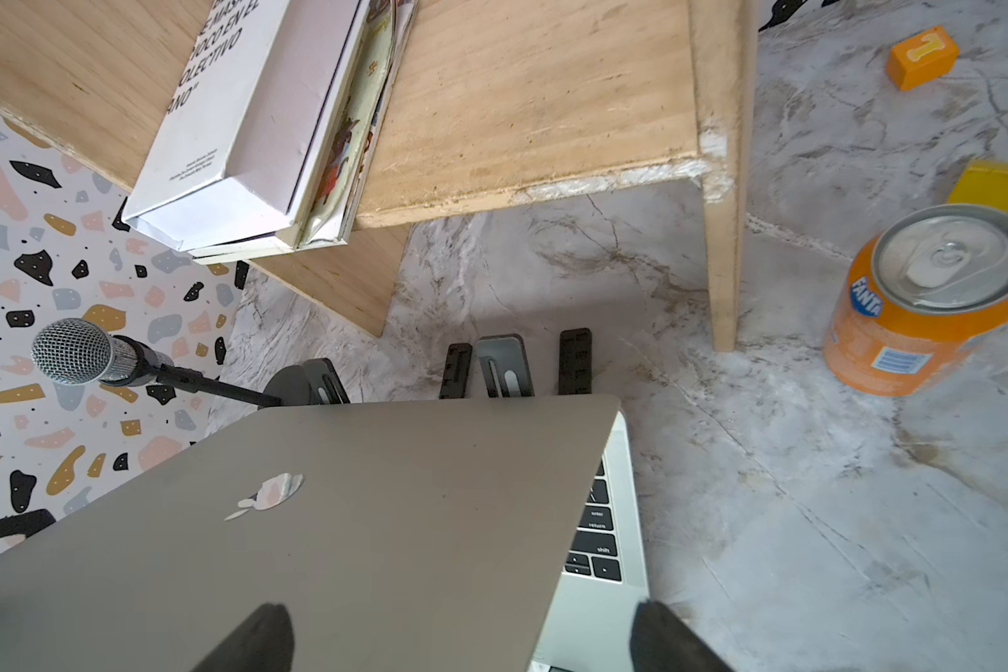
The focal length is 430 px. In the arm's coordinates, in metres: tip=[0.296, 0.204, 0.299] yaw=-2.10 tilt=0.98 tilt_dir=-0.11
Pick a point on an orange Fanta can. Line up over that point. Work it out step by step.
Orange Fanta can: at (927, 298)
Where the gripper would land: (510, 617)
Error right in the image ≈ 0.152 m
Error up in the image ≈ 0.125 m
Image right, in the arm's axes = (cos(yaw), sin(yaw)) = (cos(-2.10), sin(-2.10)) = (-0.505, -0.863)
Image up, in the arm's axes = (-sin(yaw), cos(yaw)) = (0.863, -0.505)
Move = error right × image right + error up × image up = 0.152 × (-0.505, -0.863) + 0.125 × (0.863, -0.505) = (0.031, -0.194) m
Target = tip + move = (0.296, 0.204) + (0.031, -0.194) = (0.327, 0.010) m
Distance to move = √(0.031² + (-0.194)²) = 0.196 m
Lined up before moving (within 0.02 m)? 0.196 ≥ 0.02, so no
